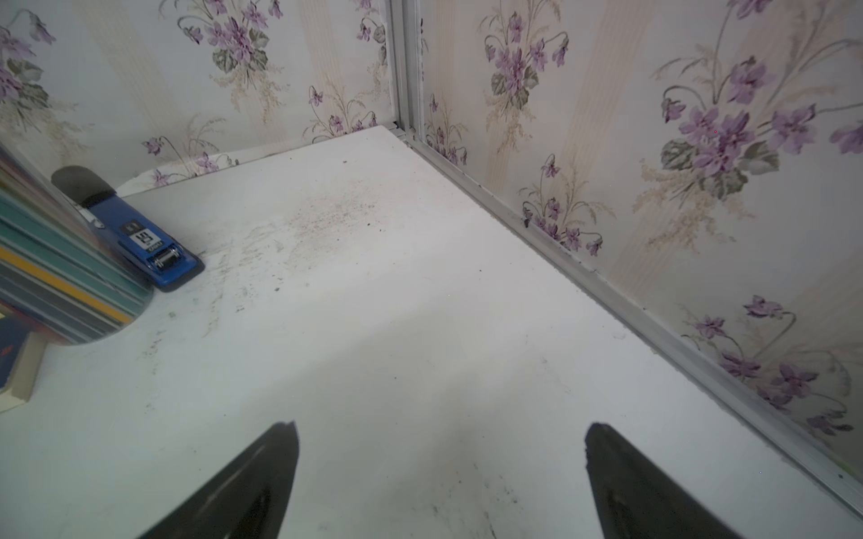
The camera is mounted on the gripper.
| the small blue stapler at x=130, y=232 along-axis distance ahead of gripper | 177 millimeters |
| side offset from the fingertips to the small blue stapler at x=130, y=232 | left by 260 millimeters |
